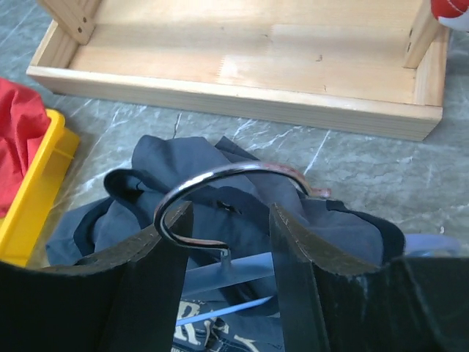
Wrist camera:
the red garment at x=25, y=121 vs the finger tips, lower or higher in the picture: Higher.
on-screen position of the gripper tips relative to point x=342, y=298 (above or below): Above.
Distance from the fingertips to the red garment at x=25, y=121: 38.2 cm.
